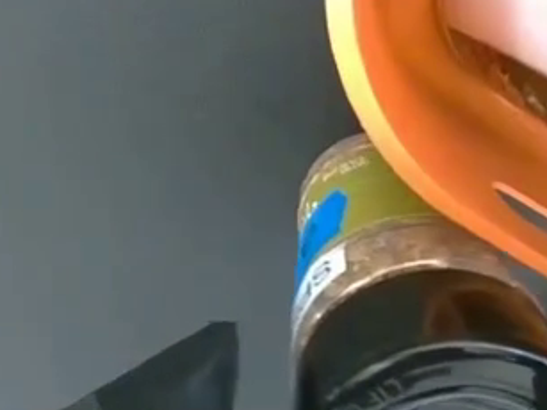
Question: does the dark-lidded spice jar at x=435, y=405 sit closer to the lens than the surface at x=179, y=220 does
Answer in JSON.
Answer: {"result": true}

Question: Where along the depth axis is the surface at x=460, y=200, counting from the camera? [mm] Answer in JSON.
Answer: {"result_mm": 93}

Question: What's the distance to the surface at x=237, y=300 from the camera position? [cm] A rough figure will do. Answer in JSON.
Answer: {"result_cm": 18}

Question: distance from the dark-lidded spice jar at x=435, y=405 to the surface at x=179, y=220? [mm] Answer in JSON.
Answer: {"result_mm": 116}

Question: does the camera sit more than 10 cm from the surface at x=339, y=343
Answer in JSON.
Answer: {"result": false}

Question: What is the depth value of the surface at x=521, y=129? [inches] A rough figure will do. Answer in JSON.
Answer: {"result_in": 6}

